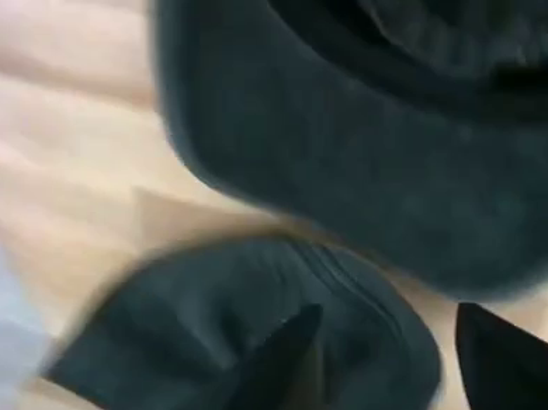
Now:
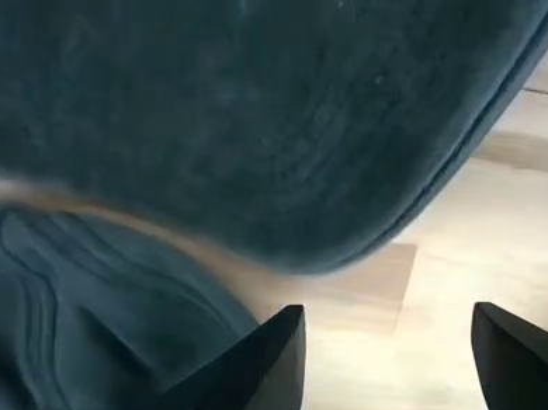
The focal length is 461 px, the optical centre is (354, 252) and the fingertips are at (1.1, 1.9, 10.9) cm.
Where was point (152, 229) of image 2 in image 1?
[373, 265]
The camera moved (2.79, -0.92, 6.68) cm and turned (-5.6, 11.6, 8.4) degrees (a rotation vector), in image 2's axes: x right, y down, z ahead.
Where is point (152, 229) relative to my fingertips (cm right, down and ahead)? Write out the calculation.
Same point in image 1: (373, 265)
Lens distortion: small
With the camera's turn undone = (373, 265) rotated by (5.6, -11.6, -8.4) degrees = (278, 224)
Parallax in x = 278 - 152 = 126 px
Pixels from centre = 278 - 354 = -76 px
Depth = (focal length * move right - pixels from centre * move ahead) / parallax = (461 * 2.79 - (-76) * 6.68) / 126 = (1286.19 - (-507.68)) / 126 = 1793.87 / 126 = 14.2 cm
Right of the camera = (x - centre x) * depth / focal length = (152 - 354) * 14.2 / 461 = -6.2 cm
Down from the camera = (y - centre y) * depth / focal length = (229 - 252) * 14.2 / 461 = -0.7 cm
Offset = (right, down, depth) - fingertips = (-6.2, -0.7, 14.2) - (1.1, 1.9, 10.9) = (-7.3, -2.6, 3.3) cm
Would closing now pinch that exact spot? no
